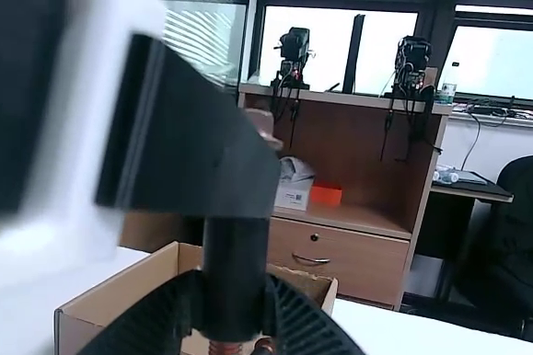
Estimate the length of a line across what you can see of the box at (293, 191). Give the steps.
Real size ≈ 8.1 cm
Edge pixels: (291, 208), (295, 182)
Size in pixels = √((295 − 291)² + (208 − 182)²) = 26 px
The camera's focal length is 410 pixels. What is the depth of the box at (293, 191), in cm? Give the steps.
Distance = focal length × real size / size in pixels = 410 × 8.1 / 26 = 127.7 cm
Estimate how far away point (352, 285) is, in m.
1.15
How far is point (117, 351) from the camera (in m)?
0.09
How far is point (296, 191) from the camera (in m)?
1.20
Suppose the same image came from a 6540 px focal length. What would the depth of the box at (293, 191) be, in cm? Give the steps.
Distance = focal length × real size / size in pixels = 6540 × 8.1 / 26 = 2037.5 cm
